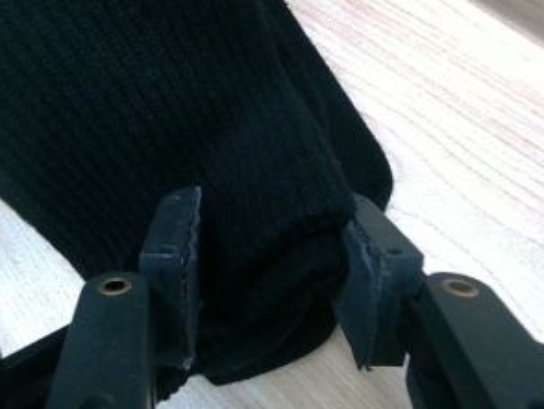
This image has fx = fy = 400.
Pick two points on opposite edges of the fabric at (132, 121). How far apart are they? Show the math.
Actual span ~ 8.5 cm
Opposite edges: (13, 206), (286, 12)
Span in pixels = sqrt((286 - 13)**2 + (206 - 12)**2) = 335 px
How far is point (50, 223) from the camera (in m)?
0.09
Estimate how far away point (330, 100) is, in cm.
10.6
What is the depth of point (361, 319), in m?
0.08
